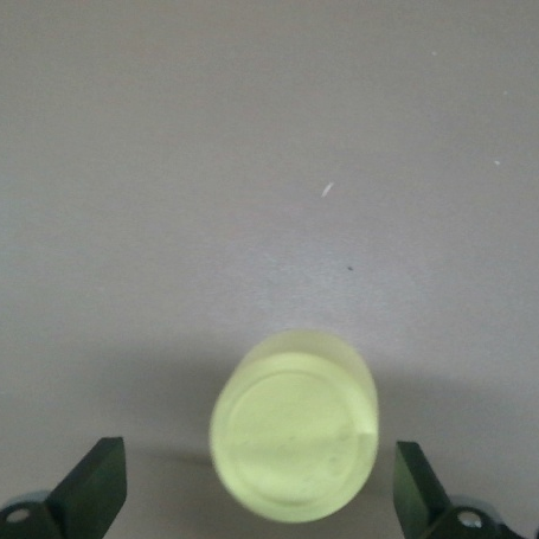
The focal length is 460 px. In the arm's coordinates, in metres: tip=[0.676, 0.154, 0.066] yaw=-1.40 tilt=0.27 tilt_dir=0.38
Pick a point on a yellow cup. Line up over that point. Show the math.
Yellow cup: pixel (294, 427)
Where the gripper would land: (264, 453)
Offset right in the picture ~ 0.012 m
Offset up in the picture ~ 0.011 m
Picture right, in the arm's axes = (cos(yaw), sin(yaw)) = (cos(-1.40), sin(-1.40)) = (0.170, -0.985)
Picture up, in the arm's axes = (-sin(yaw), cos(yaw)) = (0.985, 0.170)
Move = offset right * picture right + offset up * picture up = 0.012 * (0.170, -0.985) + 0.011 * (0.985, 0.170) = (0.013, -0.010) m
Goal = tip + move = (0.676, 0.154) + (0.013, -0.010) = (0.689, 0.144) m
Length of the move = sqrt(0.013**2 + (-0.010)**2) = 0.016 m
Lined up already (within 0.02 m)? 0.016 < 0.02, so yes
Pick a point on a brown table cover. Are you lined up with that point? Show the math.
Brown table cover: pixel (292, 141)
Where the gripper would land: (264, 453)
Offset right in the picture ~ 0.009 m
Offset up in the picture ~ 0.149 m
Picture right, in the arm's axes = (cos(yaw), sin(yaw)) = (cos(-1.40), sin(-1.40)) = (0.170, -0.985)
Picture up, in the arm's axes = (-sin(yaw), cos(yaw)) = (0.985, 0.170)
Move = offset right * picture right + offset up * picture up = 0.009 * (0.170, -0.985) + 0.149 * (0.985, 0.170) = (0.148, 0.016) m
Goal = tip + move = (0.676, 0.154) + (0.148, 0.016) = (0.824, 0.170) m
Length of the move = sqrt(0.148**2 + 0.016**2) = 0.149 m
Lined up (within 0.02 m)? 0.149 >= 0.02, so no
